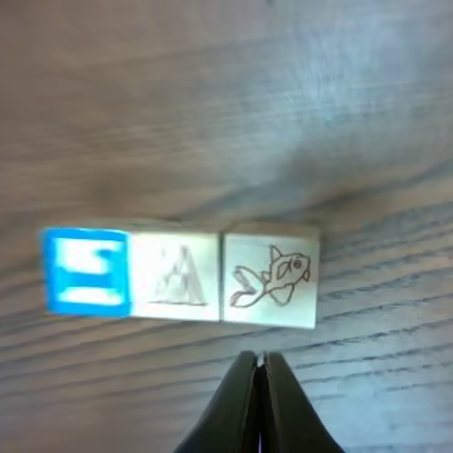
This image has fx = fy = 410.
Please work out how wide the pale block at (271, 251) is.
3.0 cm
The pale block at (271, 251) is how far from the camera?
12.8 cm
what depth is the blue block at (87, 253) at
13.7 cm
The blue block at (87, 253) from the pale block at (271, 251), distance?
6.2 cm
